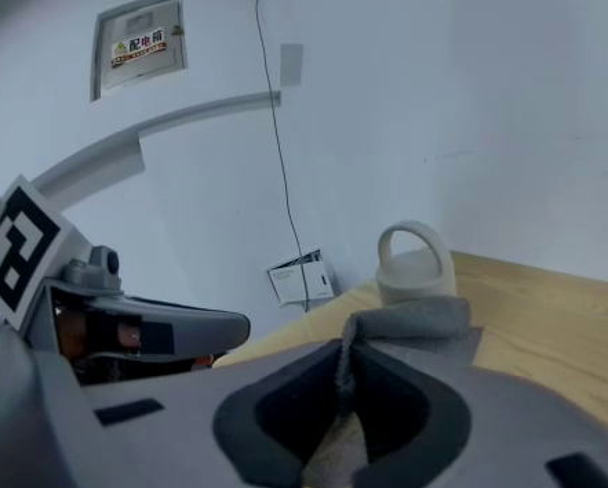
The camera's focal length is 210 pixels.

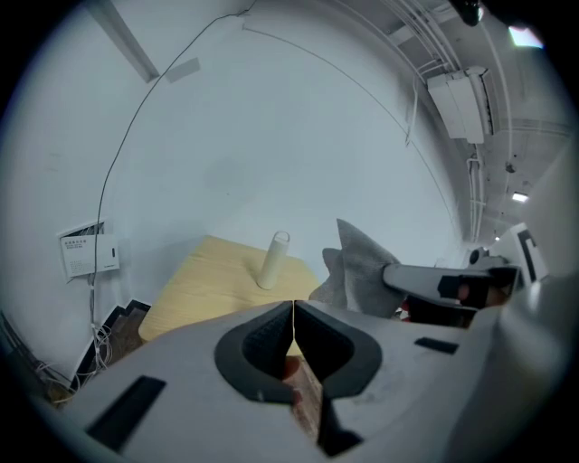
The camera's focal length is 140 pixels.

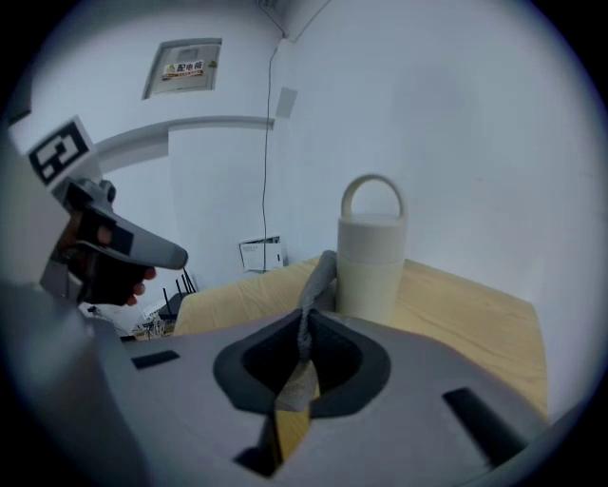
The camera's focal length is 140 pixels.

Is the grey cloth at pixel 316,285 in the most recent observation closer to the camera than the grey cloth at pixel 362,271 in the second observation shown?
yes
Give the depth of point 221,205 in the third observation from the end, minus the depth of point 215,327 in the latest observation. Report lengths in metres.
0.706 meters
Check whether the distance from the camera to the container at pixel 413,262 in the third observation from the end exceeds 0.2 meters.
no
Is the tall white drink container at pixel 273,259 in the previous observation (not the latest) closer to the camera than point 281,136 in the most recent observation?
yes
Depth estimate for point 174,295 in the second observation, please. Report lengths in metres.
0.253 meters
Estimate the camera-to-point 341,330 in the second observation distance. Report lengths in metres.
0.058 meters
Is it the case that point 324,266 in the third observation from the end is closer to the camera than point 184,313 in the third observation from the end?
no
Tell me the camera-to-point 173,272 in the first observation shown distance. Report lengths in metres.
0.890 meters
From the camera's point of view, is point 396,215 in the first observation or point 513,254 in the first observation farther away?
point 396,215 in the first observation
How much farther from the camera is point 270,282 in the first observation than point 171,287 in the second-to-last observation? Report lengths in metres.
0.758 meters
